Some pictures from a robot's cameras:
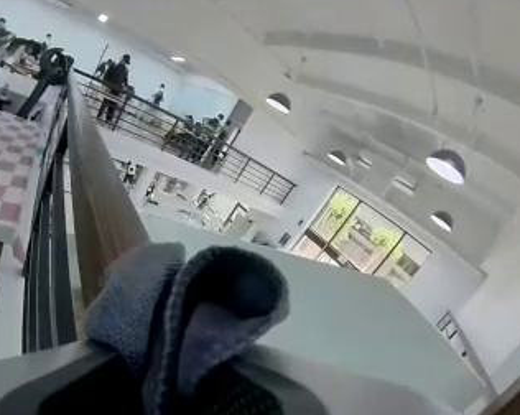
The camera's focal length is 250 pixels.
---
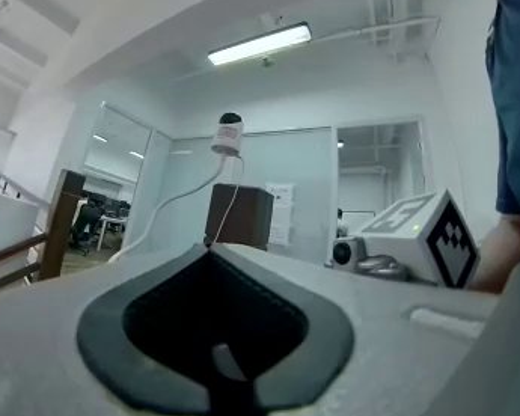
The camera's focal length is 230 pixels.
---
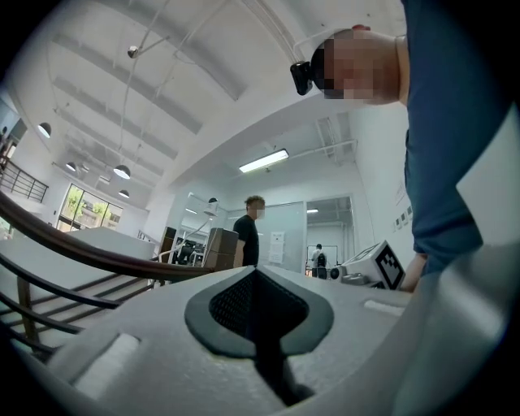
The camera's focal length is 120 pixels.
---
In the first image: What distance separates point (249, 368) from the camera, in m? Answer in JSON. {"value_m": 0.08}
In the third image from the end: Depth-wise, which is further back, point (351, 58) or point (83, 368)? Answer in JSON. {"value": "point (351, 58)"}
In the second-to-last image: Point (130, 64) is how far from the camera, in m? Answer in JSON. {"value_m": 1.23}
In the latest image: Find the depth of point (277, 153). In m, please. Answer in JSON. {"value_m": 2.20}
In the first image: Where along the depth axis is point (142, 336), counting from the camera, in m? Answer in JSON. {"value_m": 0.08}
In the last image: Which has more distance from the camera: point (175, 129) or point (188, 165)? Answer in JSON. {"value": "point (175, 129)"}
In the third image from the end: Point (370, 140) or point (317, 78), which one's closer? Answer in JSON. {"value": "point (317, 78)"}
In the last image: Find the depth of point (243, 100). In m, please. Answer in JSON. {"value_m": 1.55}
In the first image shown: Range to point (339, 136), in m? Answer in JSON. {"value_m": 6.59}
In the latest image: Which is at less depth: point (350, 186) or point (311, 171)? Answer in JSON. {"value": "point (350, 186)"}
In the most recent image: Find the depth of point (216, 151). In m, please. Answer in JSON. {"value_m": 1.31}
